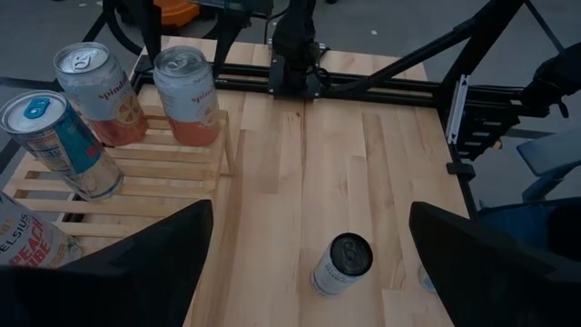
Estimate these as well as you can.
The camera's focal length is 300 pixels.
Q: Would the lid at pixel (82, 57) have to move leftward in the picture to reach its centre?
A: No
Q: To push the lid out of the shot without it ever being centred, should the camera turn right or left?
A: Right
